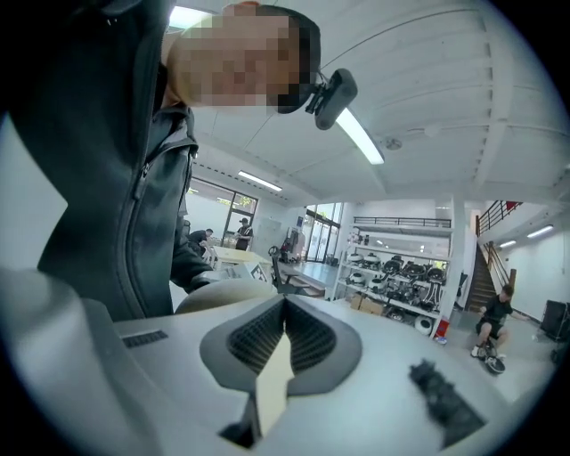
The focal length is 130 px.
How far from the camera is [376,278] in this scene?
2.209 m

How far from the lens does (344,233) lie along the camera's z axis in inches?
257.41

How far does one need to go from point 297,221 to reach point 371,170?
4.240 metres

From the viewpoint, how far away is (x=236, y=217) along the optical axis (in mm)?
4859

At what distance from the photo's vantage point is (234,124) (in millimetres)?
1841

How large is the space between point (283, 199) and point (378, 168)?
3892 millimetres

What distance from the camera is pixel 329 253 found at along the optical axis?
6611mm

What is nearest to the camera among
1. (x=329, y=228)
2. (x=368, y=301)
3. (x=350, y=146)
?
(x=350, y=146)

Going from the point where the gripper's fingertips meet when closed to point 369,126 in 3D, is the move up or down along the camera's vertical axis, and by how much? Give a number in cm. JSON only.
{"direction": "up", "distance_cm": 142.8}

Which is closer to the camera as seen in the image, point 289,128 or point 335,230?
point 289,128

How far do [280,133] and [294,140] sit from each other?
0.897 ft

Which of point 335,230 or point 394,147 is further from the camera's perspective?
point 335,230

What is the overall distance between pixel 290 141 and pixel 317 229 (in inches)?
187.23

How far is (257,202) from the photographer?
5.175 metres

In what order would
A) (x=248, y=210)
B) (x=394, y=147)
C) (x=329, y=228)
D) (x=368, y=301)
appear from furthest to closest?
(x=329, y=228)
(x=248, y=210)
(x=368, y=301)
(x=394, y=147)

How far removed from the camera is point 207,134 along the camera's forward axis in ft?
7.014

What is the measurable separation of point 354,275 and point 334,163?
2.341 metres

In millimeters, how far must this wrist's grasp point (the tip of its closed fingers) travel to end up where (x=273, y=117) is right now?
2271

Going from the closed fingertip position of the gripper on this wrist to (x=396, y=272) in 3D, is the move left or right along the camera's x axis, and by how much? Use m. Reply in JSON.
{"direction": "right", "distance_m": 1.857}

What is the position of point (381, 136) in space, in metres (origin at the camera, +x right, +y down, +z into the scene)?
(1.345, -1.313, 1.457)

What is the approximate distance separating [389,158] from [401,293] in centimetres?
232.7

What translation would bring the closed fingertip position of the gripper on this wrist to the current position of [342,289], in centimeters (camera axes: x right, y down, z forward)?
(137.5, 148.4, 292.5)

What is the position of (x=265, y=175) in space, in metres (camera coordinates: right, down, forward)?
(-0.630, -1.551, 3.704)

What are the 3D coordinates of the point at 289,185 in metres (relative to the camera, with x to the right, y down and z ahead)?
(0.046, -1.347, 4.105)

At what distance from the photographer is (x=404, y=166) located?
1818 mm

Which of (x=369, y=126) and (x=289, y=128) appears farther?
(x=289, y=128)

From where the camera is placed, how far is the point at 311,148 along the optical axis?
2186 millimetres
